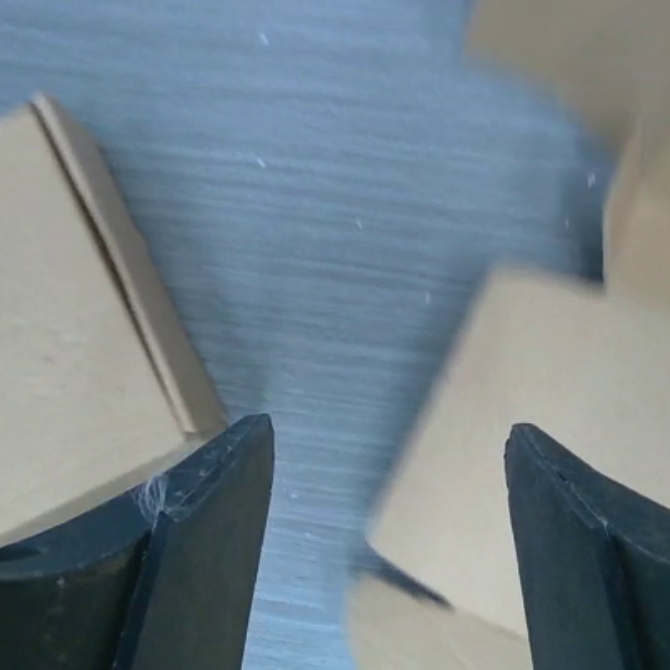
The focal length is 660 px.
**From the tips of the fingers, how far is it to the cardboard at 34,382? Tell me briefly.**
From the fingertips, the distance to the cardboard at 34,382 comes to 230 mm.

